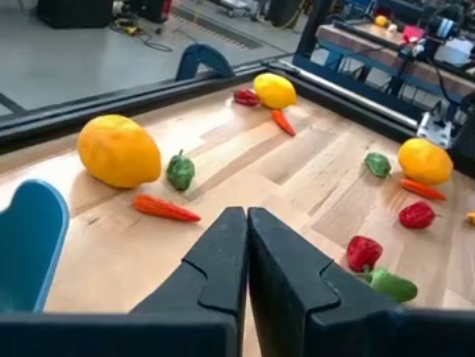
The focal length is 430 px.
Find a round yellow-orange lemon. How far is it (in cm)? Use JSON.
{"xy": [119, 152], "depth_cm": 34.5}
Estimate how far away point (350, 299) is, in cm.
6.1
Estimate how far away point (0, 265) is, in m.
0.23
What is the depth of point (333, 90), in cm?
80.3
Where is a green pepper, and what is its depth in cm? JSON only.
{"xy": [179, 169], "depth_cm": 39.2}
